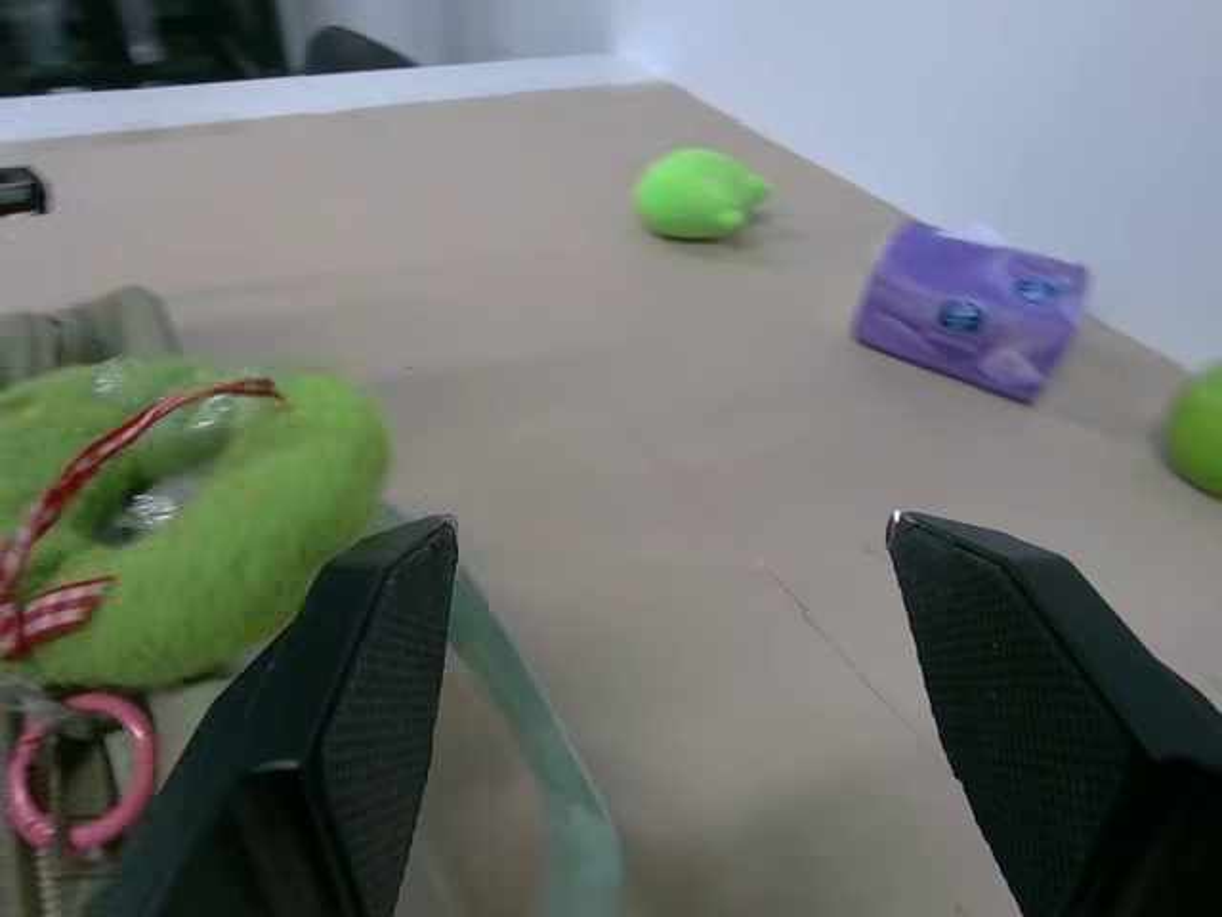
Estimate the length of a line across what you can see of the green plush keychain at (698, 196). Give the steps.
True span ~ 8.0 cm
Opposite edges: (655, 161), (737, 229)
Apparent span = sqrt((737 - 655)**2 + (229 - 161)**2) = 107 px
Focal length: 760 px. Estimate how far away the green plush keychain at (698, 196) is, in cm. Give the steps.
Depth = focal length * true span / apparent span = 760 * 8.0 / 107 = 56.8 cm
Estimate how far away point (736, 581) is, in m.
0.31
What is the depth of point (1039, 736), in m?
0.07
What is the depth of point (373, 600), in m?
0.07
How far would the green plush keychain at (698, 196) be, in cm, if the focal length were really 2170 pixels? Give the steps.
Depth = focal length * true span / apparent span = 2170 * 8.0 / 107 = 162.2 cm
